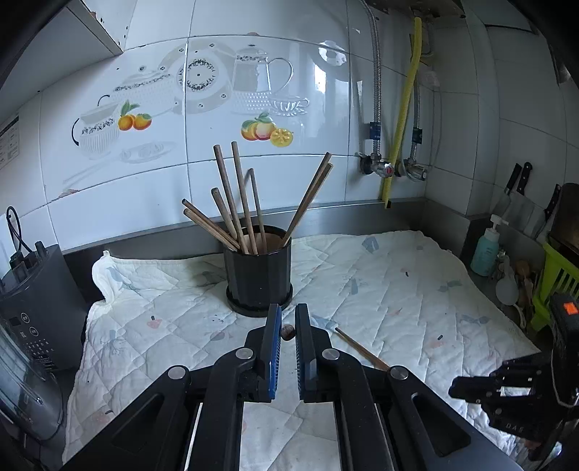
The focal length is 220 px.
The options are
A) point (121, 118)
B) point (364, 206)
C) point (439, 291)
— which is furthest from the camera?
point (364, 206)

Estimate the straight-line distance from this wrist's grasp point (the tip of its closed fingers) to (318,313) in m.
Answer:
0.224

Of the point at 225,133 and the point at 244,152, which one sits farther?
the point at 244,152

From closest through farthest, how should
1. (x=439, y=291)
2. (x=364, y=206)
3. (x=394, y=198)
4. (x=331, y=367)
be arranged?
1. (x=331, y=367)
2. (x=439, y=291)
3. (x=364, y=206)
4. (x=394, y=198)

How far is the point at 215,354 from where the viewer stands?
0.264 metres

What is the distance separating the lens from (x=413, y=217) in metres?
0.581

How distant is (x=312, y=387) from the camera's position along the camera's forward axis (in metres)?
0.067

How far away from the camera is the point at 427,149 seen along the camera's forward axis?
52.2 cm

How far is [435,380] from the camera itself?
209mm

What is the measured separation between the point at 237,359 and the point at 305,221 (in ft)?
1.279

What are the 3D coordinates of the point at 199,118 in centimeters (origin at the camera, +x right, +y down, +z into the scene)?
(-15.2, -22.6, 30.5)

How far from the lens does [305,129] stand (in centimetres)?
38.4

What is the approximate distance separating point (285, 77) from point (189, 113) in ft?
0.609

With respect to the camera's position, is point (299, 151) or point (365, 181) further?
point (365, 181)

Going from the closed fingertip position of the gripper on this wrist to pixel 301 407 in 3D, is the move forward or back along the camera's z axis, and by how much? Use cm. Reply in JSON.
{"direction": "forward", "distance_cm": 7.3}

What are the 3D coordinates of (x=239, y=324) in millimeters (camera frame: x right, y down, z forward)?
(-75, 108, 316)

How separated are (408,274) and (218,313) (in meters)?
0.380

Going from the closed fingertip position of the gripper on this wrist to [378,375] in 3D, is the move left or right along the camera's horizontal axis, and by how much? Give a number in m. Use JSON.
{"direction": "right", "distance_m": 0.033}

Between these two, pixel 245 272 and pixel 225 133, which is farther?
pixel 225 133

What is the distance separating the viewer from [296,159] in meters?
0.408

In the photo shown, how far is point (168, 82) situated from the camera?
9.78 inches

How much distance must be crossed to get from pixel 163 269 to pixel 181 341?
0.150 metres

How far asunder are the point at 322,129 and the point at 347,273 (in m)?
0.294

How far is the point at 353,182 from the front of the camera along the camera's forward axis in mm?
481

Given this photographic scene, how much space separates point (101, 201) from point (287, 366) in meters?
0.416

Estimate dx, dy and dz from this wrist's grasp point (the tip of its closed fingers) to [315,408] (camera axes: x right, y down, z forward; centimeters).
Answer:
(2.8, 13.8, 7.2)

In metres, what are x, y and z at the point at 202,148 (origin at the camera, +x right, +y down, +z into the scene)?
(-0.150, -0.178, 0.333)
